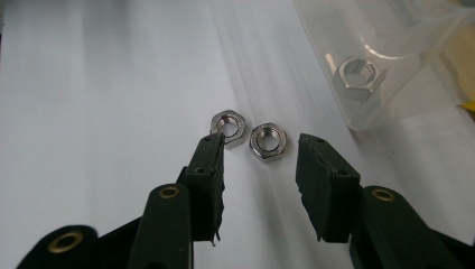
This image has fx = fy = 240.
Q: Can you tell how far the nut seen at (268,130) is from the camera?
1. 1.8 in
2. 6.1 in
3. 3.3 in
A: 2
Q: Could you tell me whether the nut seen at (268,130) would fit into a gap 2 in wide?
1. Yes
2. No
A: 1
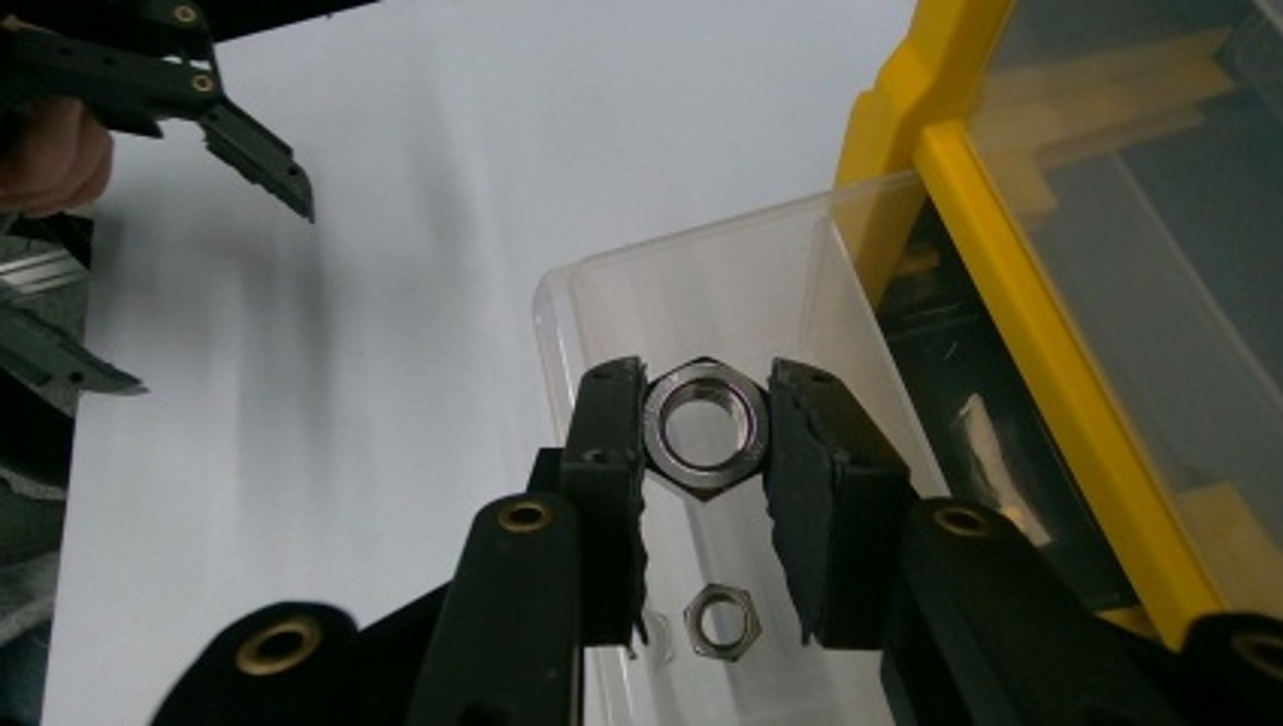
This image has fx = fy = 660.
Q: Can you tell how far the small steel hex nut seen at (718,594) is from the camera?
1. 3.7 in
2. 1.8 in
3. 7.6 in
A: 3
